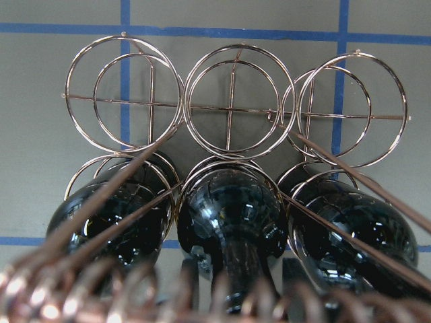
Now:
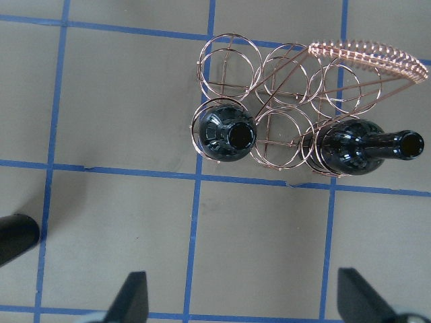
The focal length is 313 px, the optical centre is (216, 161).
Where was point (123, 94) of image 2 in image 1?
[3, 128]
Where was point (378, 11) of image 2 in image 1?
out of view
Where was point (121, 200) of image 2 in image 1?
hidden
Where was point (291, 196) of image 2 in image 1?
hidden
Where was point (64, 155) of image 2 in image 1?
out of view
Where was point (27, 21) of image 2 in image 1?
out of view
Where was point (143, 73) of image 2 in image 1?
[29, 93]
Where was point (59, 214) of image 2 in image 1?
out of view
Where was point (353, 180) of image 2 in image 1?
hidden
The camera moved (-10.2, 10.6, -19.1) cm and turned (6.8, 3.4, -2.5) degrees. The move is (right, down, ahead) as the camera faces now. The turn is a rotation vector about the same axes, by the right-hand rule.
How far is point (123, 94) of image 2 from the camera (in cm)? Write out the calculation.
Match in image 1: (3, 128)
Lens distortion: small
Without the rotation = (3, 128) rotated by (-6.8, -3.4, 2.5) degrees = (-23, 155)
Shift in x = -23 - 123 = -146 px
Pixels from centre = -23 - 216 = -239 px
Depth = (focal length * move right - pixels from centre * move ahead) / shift = (313 * (-10.2) - (-239) * (-19.1)) / (-146) = (-3192.6 - 4564.9) / (-146) = -7757.5 / (-146) = 53.1 cm
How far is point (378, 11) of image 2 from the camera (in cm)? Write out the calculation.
Match in image 1: out of view, so can't triangulate
Depth by eye ~ 56.3 cm
